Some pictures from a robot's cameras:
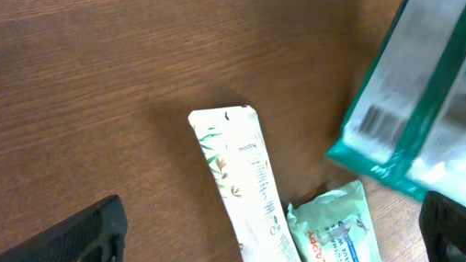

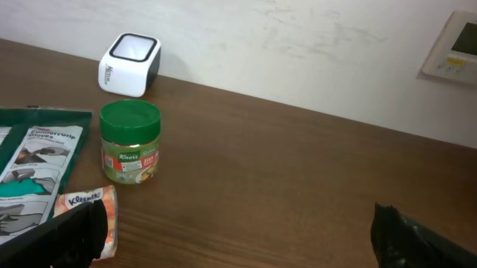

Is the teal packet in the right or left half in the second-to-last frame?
Right.
